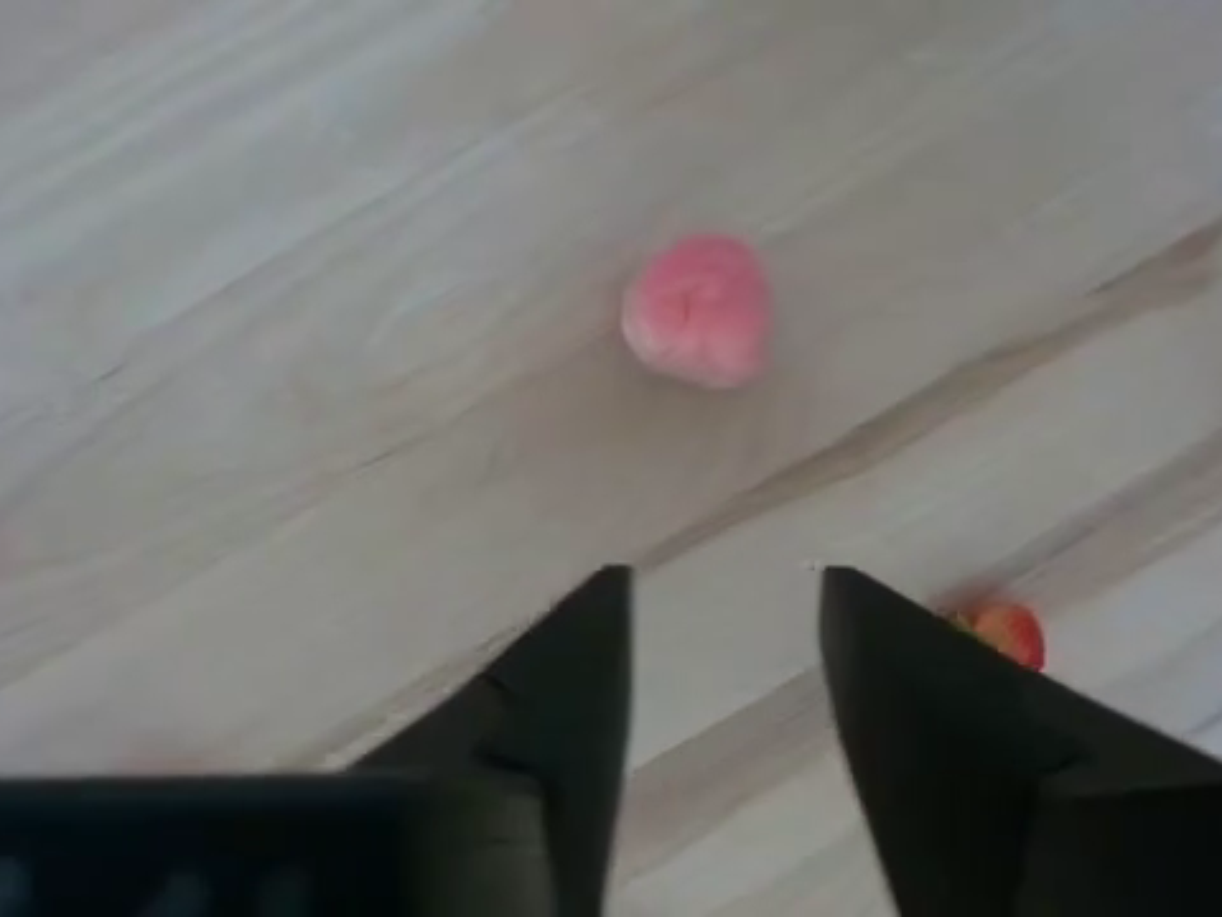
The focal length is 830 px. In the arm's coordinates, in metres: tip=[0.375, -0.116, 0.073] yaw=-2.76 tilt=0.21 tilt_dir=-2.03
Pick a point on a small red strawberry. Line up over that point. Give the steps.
Small red strawberry: at (1004, 625)
Spot straight below the gripper: (651, 480)
Error right in the picture ~ 0.080 m
Error up in the picture ~ -0.033 m
Picture right, in the arm's axes = (cos(yaw), sin(yaw)) = (cos(-2.76), sin(-2.76)) = (-0.928, -0.372)
Picture up, in the arm's axes = (-sin(yaw), cos(yaw)) = (0.372, -0.928)
Move = error right * picture right + error up * picture up = 0.080 * (-0.928, -0.372) + (-0.033) * (0.372, -0.928) = (-0.087, 0.001) m
New position = tip + move = (0.375, -0.116) + (-0.087, 0.001) = (0.288, -0.115) m
Length of the move = sqrt((-0.087)**2 + 0.001**2) = 0.087 m
Lined up already (within 0.02 m)? 0.087 >= 0.02, so no
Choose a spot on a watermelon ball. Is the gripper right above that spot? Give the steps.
Watermelon ball: at (698, 291)
Spot straight below the gripper: (651, 480)
Error right in the picture ~ 0.006 m
Error up in the picture ~ 0.042 m
Picture right, in the arm's axes = (cos(yaw), sin(yaw)) = (cos(-2.76), sin(-2.76)) = (-0.928, -0.372)
Picture up, in the arm's axes = (-sin(yaw), cos(yaw)) = (0.372, -0.928)
Move = error right * picture right + error up * picture up = 0.006 * (-0.928, -0.372) + 0.042 * (0.372, -0.928) = (0.010, -0.041) m
New position = tip + move = (0.375, -0.116) + (0.010, -0.041) = (0.385, -0.157) m
Length of the move = sqrt(0.010**2 + (-0.041)**2) = 0.042 m
Lined up (within 0.02 m)? 0.042 >= 0.02, so no
